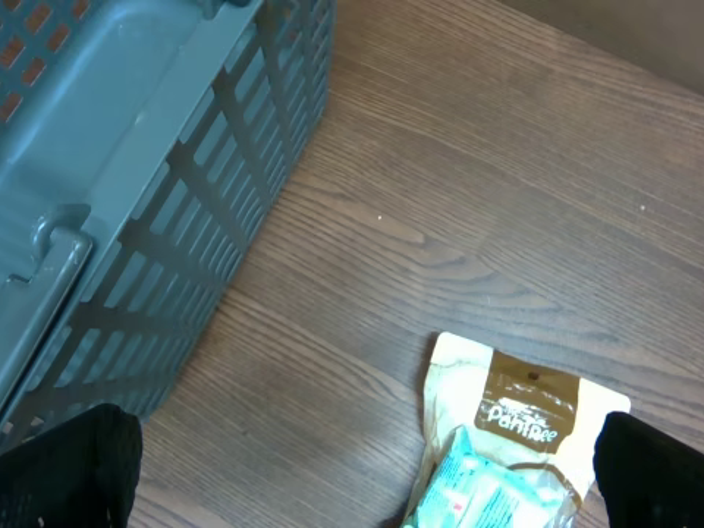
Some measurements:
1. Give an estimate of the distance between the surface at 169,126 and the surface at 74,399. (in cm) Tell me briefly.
14.1 centimeters or so.
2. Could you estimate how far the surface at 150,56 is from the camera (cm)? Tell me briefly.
About 44.6 centimeters.
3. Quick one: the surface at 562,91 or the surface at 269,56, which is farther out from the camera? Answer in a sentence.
It's the surface at 562,91.
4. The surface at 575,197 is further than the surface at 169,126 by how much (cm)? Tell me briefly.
Looks like 23.7 centimeters.
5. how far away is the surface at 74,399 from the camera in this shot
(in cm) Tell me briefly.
23.1 centimeters.
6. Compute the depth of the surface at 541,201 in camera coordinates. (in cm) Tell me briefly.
Depth: 42.7 centimeters.
